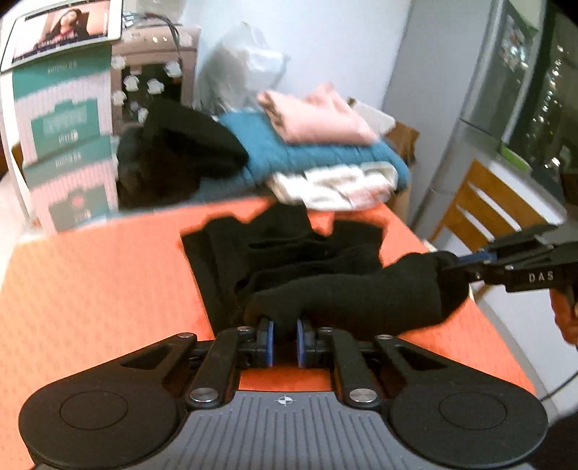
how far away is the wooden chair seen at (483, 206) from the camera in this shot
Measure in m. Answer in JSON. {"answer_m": 0.878}
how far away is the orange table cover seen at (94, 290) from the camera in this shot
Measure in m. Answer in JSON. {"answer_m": 0.298}
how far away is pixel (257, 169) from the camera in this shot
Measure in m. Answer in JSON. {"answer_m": 0.466}
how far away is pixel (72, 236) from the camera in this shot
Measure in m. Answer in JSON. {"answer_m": 0.354}
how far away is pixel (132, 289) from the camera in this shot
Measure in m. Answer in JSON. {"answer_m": 0.316}
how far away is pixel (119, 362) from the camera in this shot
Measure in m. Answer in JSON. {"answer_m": 0.067}
